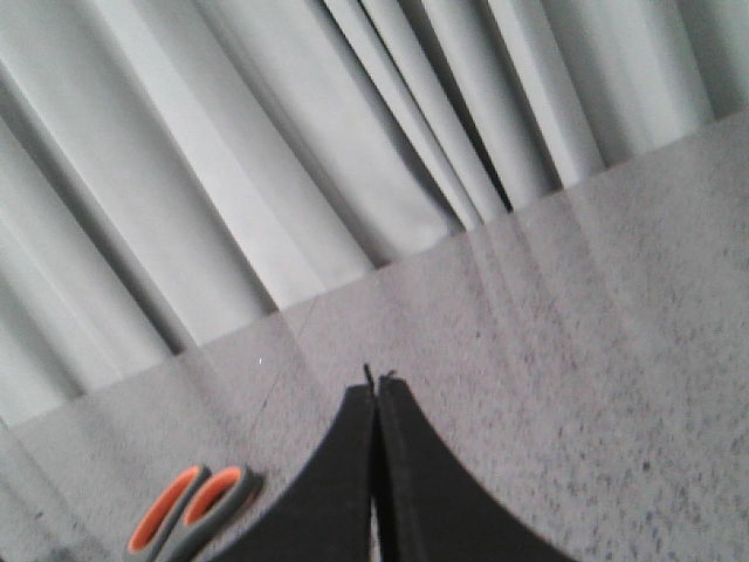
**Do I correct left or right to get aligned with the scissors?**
Left

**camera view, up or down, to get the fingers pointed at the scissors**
Down

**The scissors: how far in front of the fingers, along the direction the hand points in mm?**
177 mm

